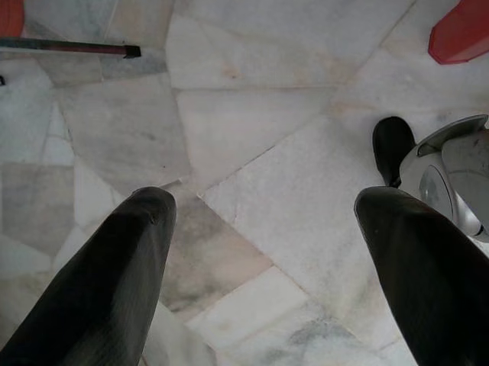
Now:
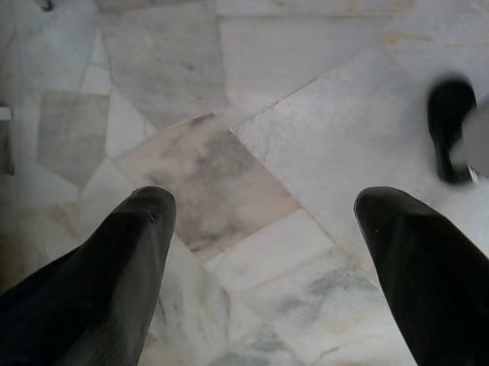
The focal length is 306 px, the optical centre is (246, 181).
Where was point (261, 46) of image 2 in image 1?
[219, 117]
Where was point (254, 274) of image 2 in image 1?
[236, 329]
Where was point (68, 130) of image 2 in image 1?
[33, 201]
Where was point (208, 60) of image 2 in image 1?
[169, 131]
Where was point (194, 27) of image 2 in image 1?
[151, 100]
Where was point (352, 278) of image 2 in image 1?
[329, 327]
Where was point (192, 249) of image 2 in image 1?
[172, 310]
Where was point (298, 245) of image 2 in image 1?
[275, 300]
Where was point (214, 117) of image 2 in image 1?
[180, 184]
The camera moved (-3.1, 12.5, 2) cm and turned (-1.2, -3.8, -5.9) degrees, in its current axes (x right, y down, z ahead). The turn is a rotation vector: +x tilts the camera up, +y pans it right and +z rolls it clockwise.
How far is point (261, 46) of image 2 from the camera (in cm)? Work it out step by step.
Same point in image 1: (219, 117)
Lens distortion: small
Corrected for the turn = (219, 117) rotated by (1.2, 3.8, 5.9) degrees = (246, 109)
Parallax in y = 109 - 46 = 63 px
Pixels from centre = 109 - 181 = -72 px
Depth = (focal length * move down - pixels from centre * move ahead) / parallax = (306 * 12.5 - (-72) * 2) / 63 = (3825 - (-144)) / 63 = 3969 / 63 = 63.0 cm
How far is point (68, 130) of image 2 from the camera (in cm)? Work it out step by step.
Same point in image 1: (33, 201)
Lens distortion: small
Corrected for the turn = (33, 201) rotated by (1.2, 3.8, 5.9) degrees = (61, 174)
Parallax in y = 174 - 130 = 44 px
Pixels from centre = 174 - 181 = -7 px
Depth = (focal length * move down - pixels from centre * move ahead) / parallax = (306 * 12.5 - (-7) * 2) / 44 = (3825 - (-14)) / 44 = 3839 / 44 = 87.2 cm
